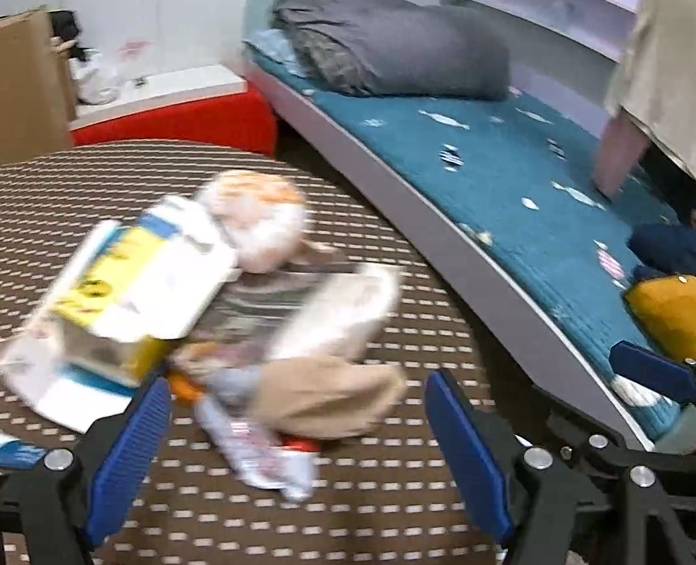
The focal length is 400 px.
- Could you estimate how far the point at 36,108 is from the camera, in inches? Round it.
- 27 inches
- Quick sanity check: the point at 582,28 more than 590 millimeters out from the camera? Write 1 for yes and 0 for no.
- 1
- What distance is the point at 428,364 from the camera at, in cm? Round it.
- 23 centimeters
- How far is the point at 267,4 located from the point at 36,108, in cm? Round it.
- 113 centimeters
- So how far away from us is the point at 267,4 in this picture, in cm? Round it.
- 139 centimeters
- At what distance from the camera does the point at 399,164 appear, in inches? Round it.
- 38 inches
